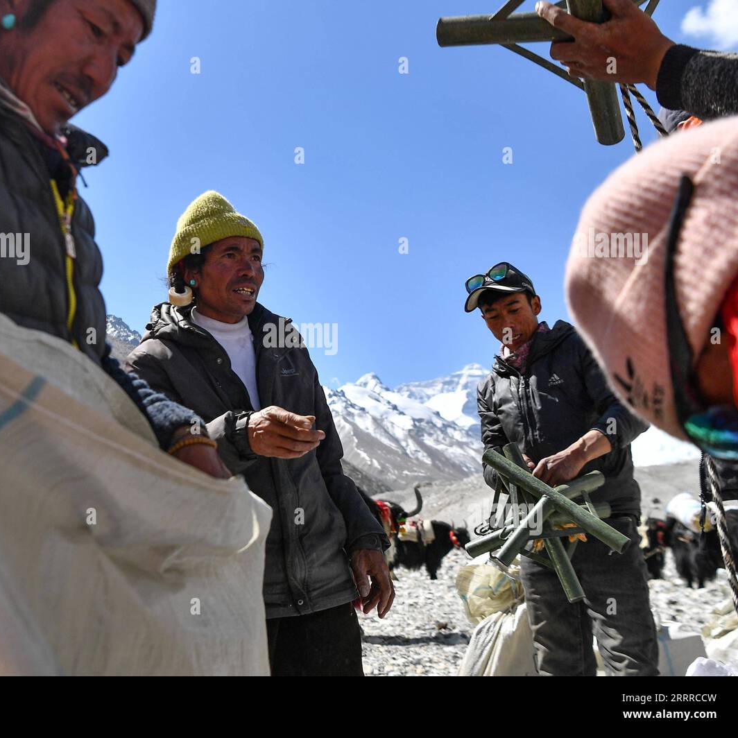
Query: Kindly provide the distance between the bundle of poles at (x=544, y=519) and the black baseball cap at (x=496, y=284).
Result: Approximately 0.75 meters.
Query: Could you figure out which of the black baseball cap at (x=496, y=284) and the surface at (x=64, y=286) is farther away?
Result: The black baseball cap at (x=496, y=284) sits farther back.
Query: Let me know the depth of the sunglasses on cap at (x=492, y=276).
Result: The sunglasses on cap at (x=492, y=276) sits about 2.88 meters away.
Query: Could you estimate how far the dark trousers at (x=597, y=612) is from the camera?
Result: Somewhere near 2.57 meters.
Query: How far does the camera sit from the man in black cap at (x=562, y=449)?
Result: It's 2.69 meters away.
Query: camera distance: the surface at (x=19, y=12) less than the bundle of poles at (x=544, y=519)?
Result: Yes
